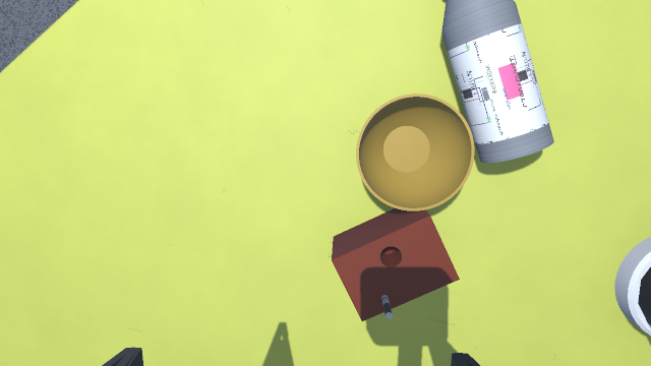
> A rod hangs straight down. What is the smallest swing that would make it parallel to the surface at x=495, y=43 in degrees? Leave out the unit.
86
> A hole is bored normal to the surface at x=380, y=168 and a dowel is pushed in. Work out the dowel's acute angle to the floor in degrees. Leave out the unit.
39
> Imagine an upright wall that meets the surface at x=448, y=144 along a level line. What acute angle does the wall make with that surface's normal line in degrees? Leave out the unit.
56
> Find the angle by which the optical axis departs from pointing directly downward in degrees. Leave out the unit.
9
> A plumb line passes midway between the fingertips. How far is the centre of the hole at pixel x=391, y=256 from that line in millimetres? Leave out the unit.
54
